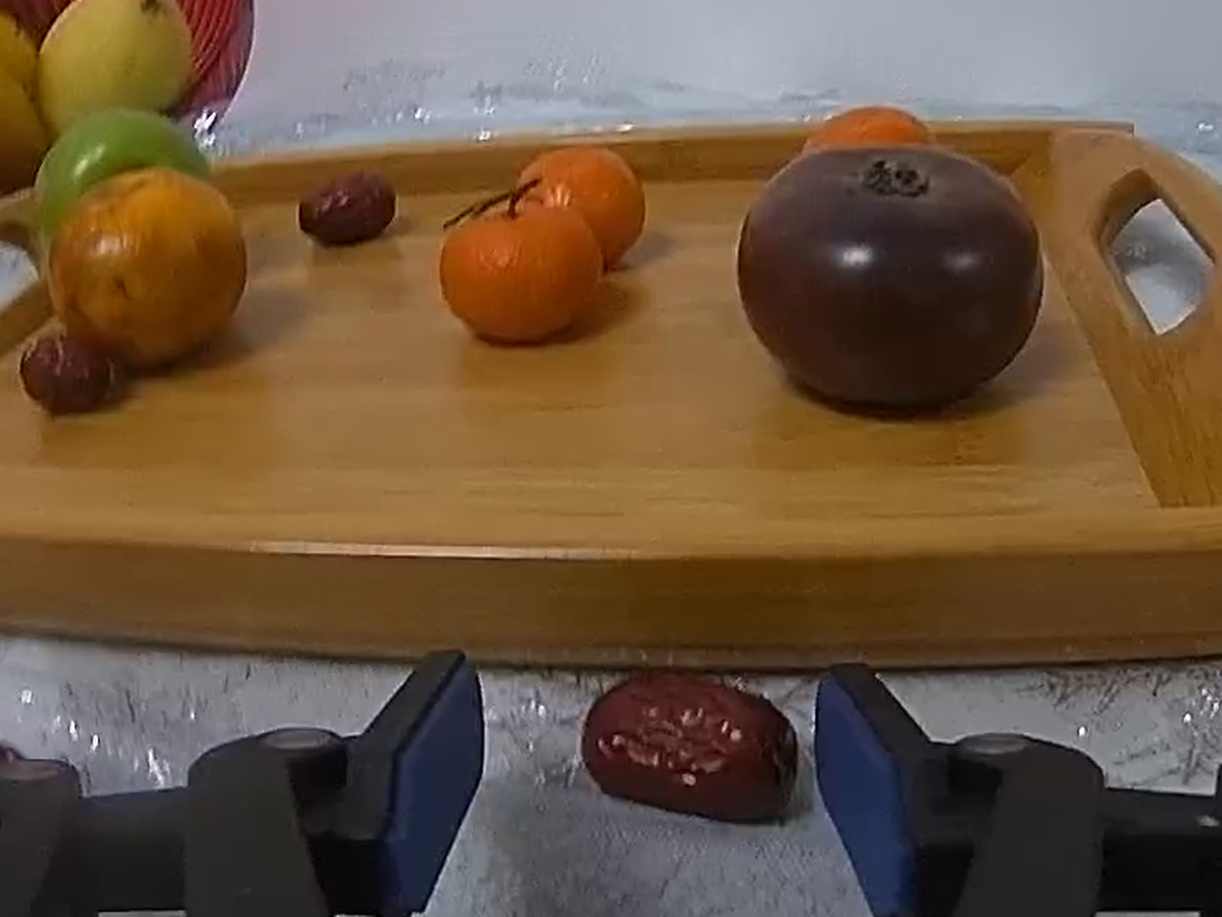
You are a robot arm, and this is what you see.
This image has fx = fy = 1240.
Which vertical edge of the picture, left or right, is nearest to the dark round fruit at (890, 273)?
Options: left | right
right
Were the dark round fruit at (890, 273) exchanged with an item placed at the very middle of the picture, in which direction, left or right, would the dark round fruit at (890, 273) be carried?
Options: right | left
left
